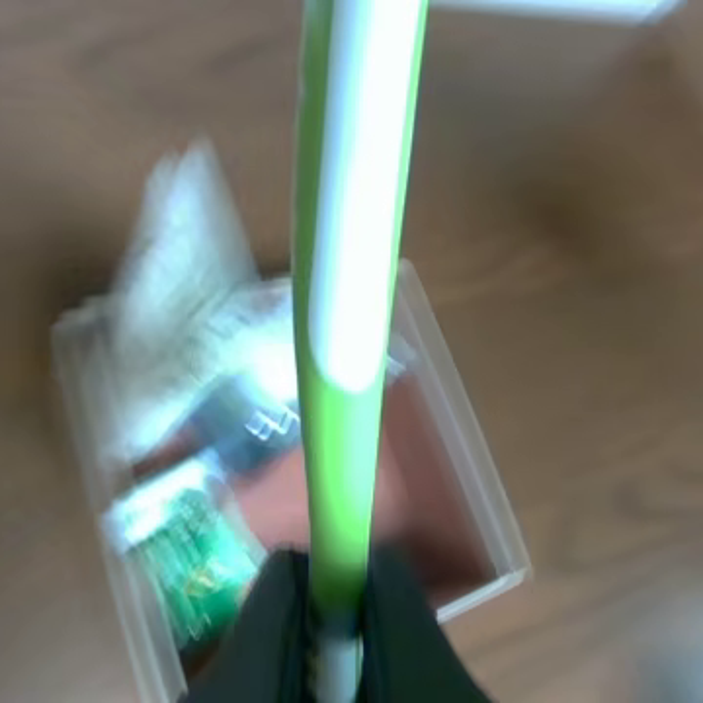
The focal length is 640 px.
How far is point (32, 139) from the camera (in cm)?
43.0
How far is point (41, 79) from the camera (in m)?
0.451
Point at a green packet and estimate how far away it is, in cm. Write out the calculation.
Position in the image: (176, 526)
Endpoints: (149, 577), (245, 525)
Apparent size = √((245 − 149)² + (577 − 525)²) = 109 px
Physical size ≈ 5.7 cm
Distance = focal length × physical size / apparent size = 640 × 5.7 / 109 = 33.5 cm
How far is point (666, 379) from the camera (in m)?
0.584
